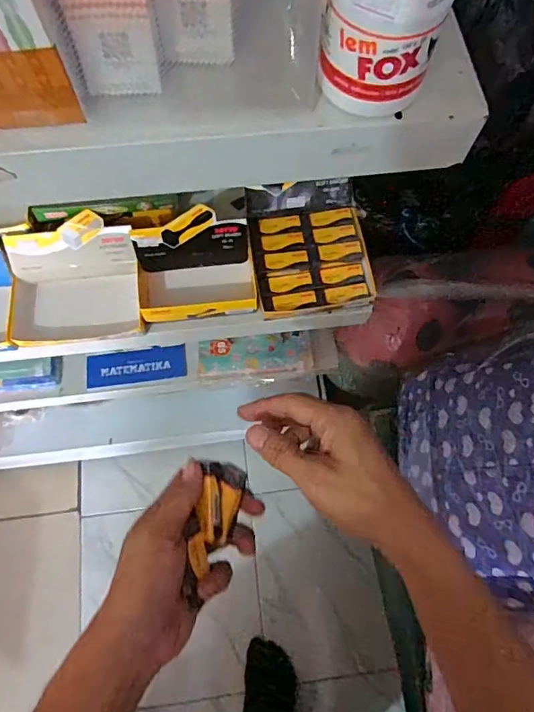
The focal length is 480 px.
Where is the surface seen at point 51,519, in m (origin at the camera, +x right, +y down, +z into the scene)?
(-0.517, 0.390, 1.176)

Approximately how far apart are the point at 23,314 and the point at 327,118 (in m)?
0.412

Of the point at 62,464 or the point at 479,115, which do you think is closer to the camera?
the point at 479,115

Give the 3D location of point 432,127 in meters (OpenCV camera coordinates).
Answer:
(0.095, -0.131, 0.265)

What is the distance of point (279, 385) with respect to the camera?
2.535ft

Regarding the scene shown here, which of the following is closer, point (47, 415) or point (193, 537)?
point (193, 537)

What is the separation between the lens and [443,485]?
568mm

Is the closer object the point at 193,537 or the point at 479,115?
the point at 479,115

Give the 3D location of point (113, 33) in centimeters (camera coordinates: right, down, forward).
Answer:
(-7.4, -15.7, 22.6)

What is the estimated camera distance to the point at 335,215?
55.5cm

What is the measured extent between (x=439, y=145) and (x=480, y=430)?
0.350 meters

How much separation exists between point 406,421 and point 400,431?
0.82 inches

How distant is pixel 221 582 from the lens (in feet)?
1.251

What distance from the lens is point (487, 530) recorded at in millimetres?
524

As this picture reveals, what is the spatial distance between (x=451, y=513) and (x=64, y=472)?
1015mm

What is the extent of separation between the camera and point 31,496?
1228mm

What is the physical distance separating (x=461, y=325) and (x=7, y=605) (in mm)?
1160

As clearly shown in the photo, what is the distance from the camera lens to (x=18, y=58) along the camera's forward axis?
217 mm

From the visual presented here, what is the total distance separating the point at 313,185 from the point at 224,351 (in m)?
0.318

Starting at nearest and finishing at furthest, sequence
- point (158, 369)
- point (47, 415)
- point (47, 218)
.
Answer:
1. point (47, 218)
2. point (158, 369)
3. point (47, 415)

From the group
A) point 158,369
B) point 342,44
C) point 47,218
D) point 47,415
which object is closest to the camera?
point 342,44

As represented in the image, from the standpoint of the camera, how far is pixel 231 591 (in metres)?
1.153

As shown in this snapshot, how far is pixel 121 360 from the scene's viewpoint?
2.563 feet
